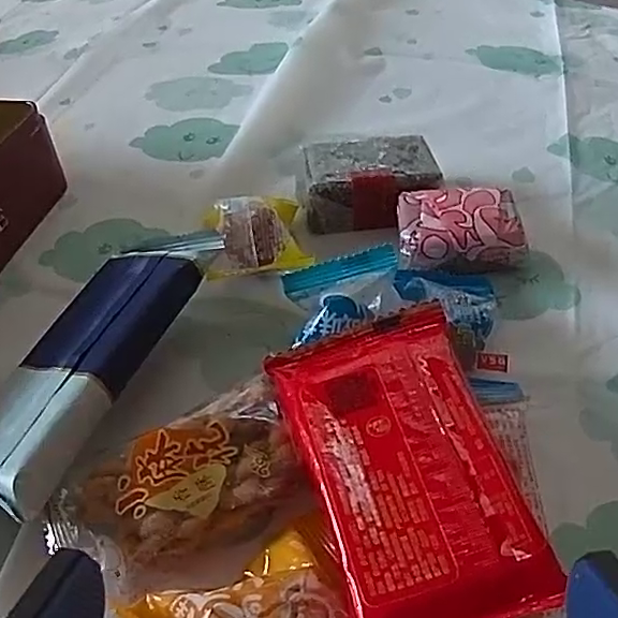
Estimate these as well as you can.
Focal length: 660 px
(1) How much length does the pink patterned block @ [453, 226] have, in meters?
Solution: Roughly 0.050 meters
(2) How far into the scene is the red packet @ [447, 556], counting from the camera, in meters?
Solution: Roughly 0.160 meters
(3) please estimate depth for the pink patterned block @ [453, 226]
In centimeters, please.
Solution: Roughly 25.0 centimeters
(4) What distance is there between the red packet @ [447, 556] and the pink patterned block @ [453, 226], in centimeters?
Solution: Roughly 13.7 centimeters
